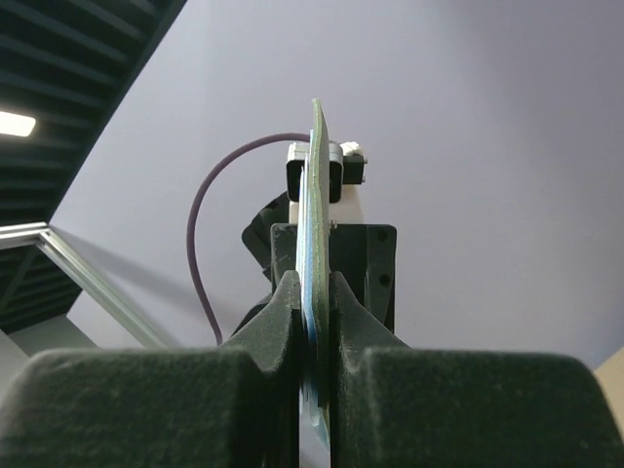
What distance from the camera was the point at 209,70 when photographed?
0.666 metres

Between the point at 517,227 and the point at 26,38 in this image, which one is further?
the point at 26,38

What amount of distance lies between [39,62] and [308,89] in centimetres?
203.6

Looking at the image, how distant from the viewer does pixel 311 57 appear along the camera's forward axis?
2.054ft

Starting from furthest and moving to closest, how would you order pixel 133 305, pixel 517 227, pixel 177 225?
1. pixel 133 305
2. pixel 177 225
3. pixel 517 227

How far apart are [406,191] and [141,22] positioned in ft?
7.830

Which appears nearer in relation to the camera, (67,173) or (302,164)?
(302,164)

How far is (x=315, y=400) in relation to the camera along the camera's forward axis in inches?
4.15

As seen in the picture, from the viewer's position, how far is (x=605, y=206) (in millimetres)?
576

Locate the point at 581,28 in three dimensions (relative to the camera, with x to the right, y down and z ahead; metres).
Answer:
(0.383, -0.306, 0.550)

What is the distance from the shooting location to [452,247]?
638mm

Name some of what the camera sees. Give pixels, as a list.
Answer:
- edge-on card holder (317, 146)

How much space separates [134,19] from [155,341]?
222.6cm

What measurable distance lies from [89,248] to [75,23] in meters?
1.815

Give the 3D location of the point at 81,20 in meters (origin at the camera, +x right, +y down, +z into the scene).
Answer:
(-1.243, -1.144, 1.981)

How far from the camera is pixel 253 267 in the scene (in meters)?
0.707

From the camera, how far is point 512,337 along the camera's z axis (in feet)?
2.098

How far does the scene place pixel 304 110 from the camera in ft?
2.117
